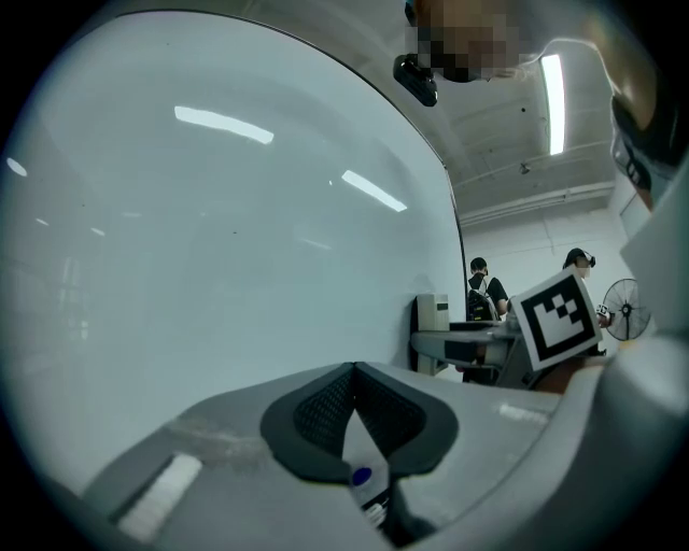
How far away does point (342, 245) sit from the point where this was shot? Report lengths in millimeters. 166 mm
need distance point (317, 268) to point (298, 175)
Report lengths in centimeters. 9.4 cm
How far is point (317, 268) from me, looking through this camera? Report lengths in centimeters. 14.5 cm
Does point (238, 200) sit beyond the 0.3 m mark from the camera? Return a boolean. false
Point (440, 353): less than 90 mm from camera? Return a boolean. false
